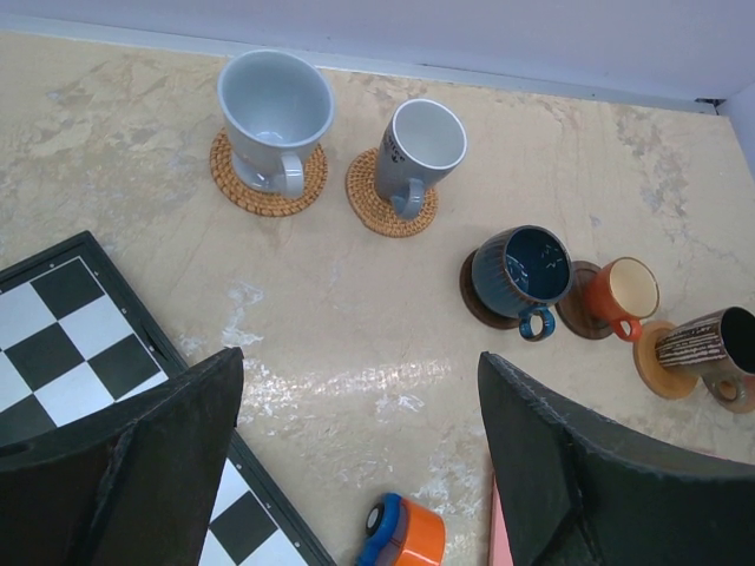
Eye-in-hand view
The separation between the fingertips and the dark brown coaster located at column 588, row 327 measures 41 cm.
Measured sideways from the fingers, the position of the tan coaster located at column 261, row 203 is 10 cm to the left.
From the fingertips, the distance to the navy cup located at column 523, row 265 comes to 36 cm.
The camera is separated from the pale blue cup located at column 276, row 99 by 38 cm.
